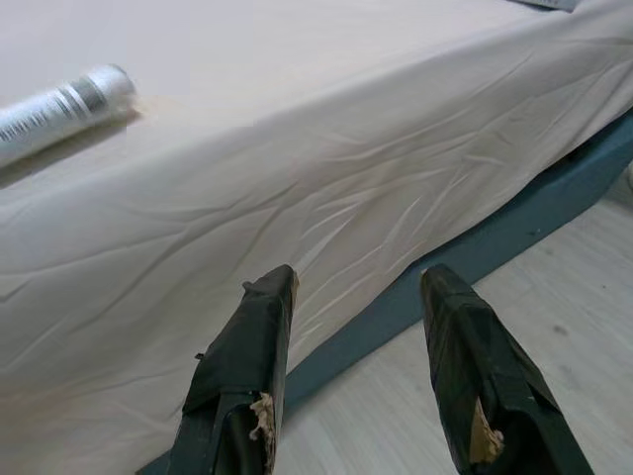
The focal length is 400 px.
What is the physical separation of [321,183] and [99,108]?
0.14 metres

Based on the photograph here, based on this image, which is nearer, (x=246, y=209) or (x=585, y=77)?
(x=246, y=209)

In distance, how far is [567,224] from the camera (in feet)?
2.69

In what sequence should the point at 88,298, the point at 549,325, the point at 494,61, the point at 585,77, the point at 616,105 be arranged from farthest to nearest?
1. the point at 549,325
2. the point at 616,105
3. the point at 585,77
4. the point at 494,61
5. the point at 88,298

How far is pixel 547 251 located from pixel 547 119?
0.42 m

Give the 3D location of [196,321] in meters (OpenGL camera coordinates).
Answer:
(-0.080, -0.058, -0.264)

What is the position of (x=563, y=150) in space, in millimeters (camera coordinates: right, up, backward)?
(308, 103, -501)

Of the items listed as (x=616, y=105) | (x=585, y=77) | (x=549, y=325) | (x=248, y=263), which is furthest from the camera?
(x=549, y=325)

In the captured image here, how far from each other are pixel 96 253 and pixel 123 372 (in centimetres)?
9.1

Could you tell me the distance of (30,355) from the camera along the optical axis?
0.21 m

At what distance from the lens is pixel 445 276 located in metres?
0.10

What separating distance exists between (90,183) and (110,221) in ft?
0.07

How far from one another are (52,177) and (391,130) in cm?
21.2

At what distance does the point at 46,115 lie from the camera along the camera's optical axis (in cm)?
19.8

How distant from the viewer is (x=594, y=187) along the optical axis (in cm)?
79.4

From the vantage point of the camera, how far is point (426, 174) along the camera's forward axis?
34.2cm

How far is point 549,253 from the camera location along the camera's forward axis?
2.522 feet

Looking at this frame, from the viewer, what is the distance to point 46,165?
19.0cm

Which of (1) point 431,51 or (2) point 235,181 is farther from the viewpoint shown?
(1) point 431,51

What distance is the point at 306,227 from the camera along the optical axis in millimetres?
286

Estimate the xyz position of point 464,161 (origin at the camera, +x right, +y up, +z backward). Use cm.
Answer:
(13.5, 6.5, -37.0)

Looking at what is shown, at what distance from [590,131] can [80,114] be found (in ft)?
1.93

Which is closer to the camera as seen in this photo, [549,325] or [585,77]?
[585,77]
